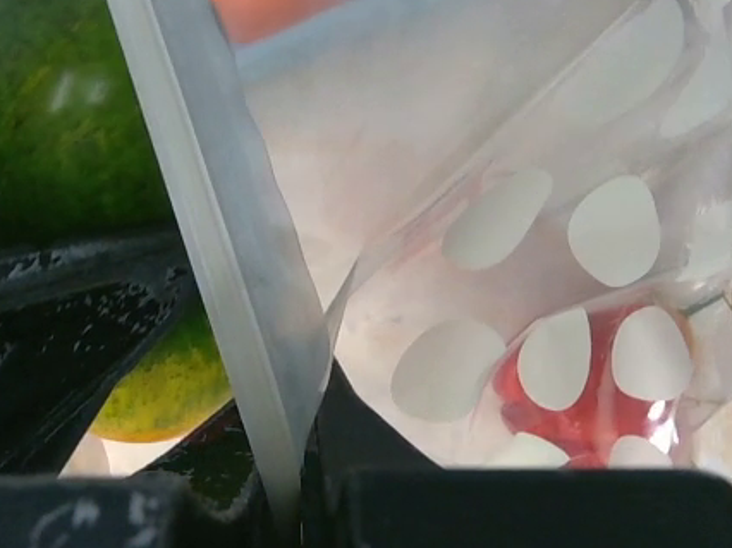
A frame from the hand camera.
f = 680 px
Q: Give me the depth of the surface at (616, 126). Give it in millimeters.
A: About 297 mm
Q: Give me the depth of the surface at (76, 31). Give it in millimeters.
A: About 105 mm
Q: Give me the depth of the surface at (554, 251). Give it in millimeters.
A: About 306 mm
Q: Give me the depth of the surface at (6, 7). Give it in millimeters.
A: About 108 mm
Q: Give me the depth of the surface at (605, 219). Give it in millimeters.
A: About 301 mm
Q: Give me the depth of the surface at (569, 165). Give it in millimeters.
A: About 303 mm
